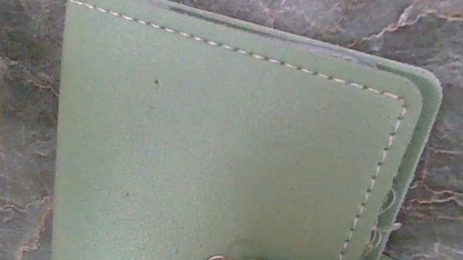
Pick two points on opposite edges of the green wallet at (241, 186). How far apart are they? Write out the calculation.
Physical span ≈ 7.9 cm
Edge pixels: (56, 176), (403, 196)
Apparent span = √((403 - 56)² + (196 - 176)²) = 348 px
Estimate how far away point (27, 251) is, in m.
0.138
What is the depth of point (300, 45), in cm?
8.0
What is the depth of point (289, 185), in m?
0.084
